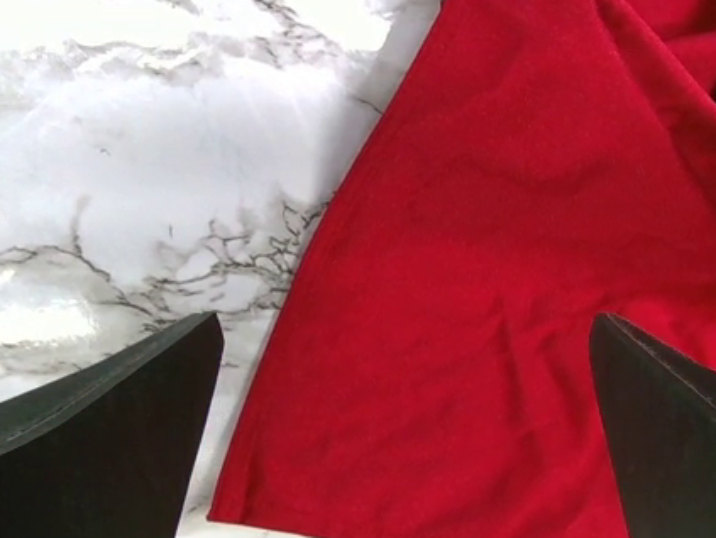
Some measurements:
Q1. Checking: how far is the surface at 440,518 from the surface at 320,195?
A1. Around 5.6 inches, point to point.

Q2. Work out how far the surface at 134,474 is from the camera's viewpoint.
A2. 4.5 inches from the camera.

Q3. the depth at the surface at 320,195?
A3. About 9.2 inches.

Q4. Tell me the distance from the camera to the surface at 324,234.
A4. 9.2 inches or so.

